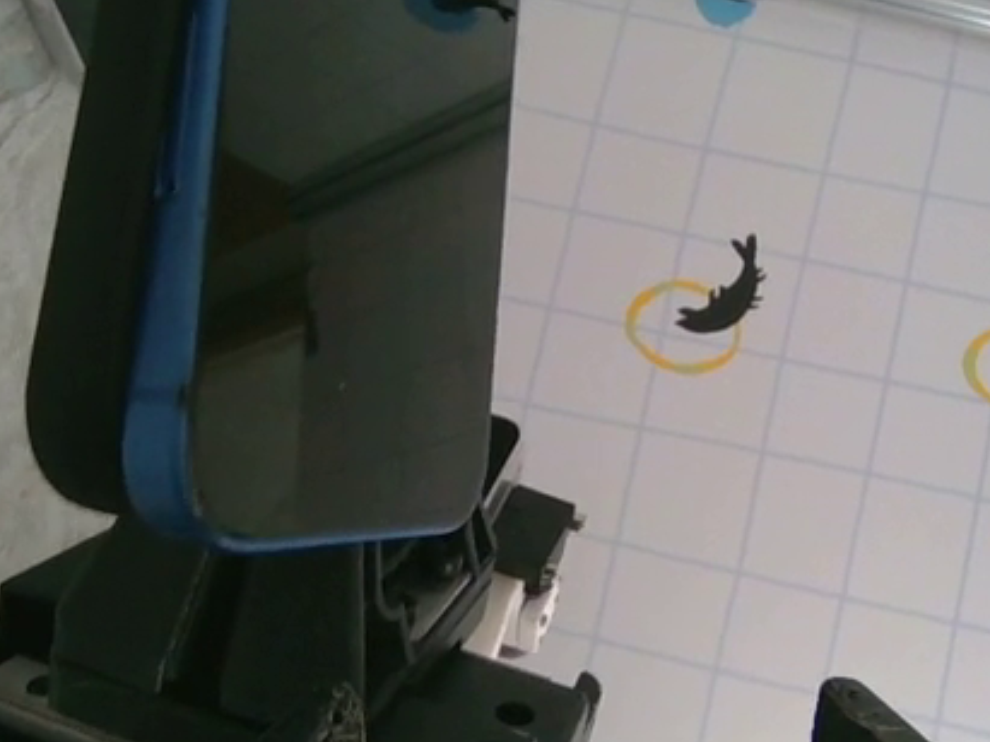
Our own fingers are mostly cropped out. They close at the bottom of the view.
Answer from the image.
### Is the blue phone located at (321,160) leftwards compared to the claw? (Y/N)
Y.

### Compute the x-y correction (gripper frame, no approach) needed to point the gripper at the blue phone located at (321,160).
30 millimetres left, 49 millimetres up.

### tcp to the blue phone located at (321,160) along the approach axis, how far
38 millimetres.

